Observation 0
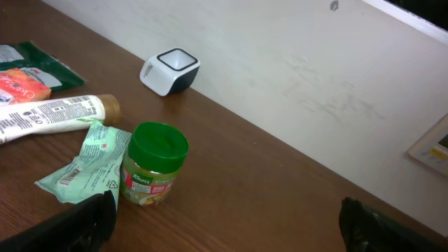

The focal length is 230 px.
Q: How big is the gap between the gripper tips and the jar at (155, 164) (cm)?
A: About 16.1 centimetres.
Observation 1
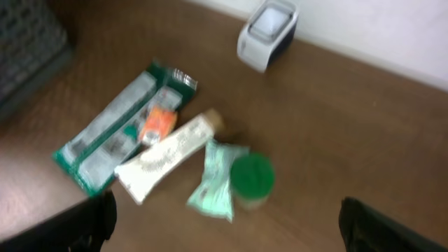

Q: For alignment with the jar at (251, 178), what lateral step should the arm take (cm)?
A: Right by 4.1 centimetres.
